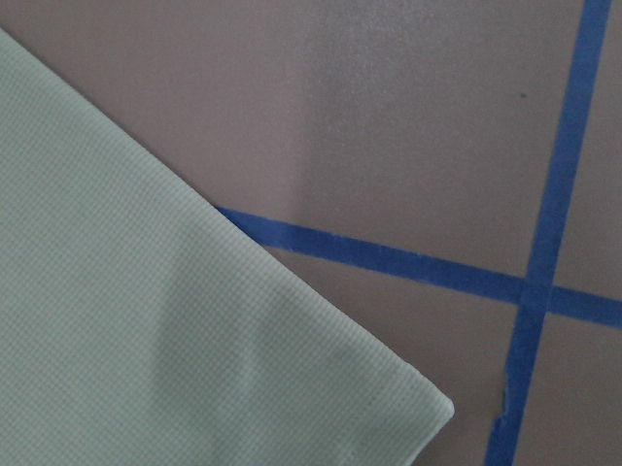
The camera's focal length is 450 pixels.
depth from camera for point <108, 32>
(in m) Format: JSON
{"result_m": 0.175}
Tell me the distance from the camera to point <430, 394>. (in m) Format: JSON
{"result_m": 0.164}
If I'm looking through this camera, how far away is point <114, 228>? (in m) Format: JSON
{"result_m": 0.171}
